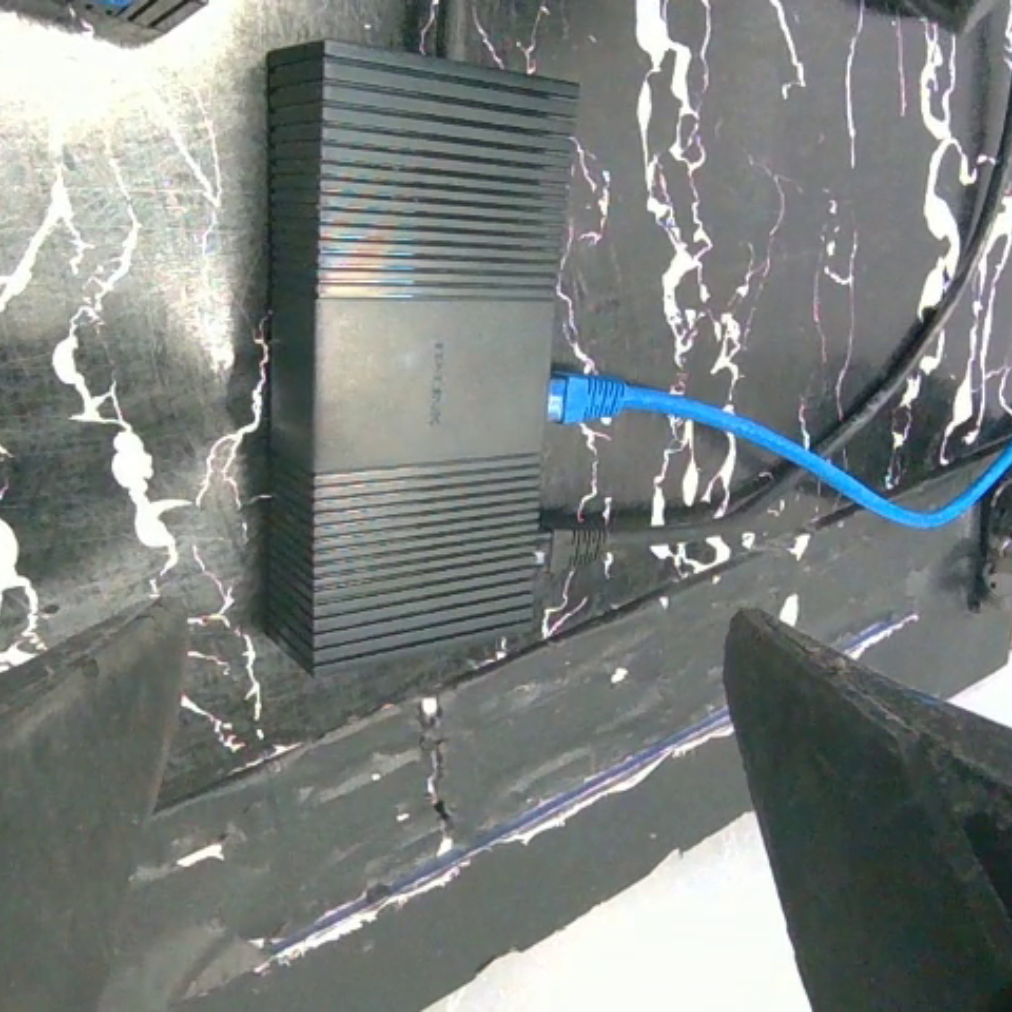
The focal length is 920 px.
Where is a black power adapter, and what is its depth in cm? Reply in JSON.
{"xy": [418, 142], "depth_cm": 19.4}
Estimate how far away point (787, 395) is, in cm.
32.5
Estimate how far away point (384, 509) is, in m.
0.216
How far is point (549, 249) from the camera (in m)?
0.220
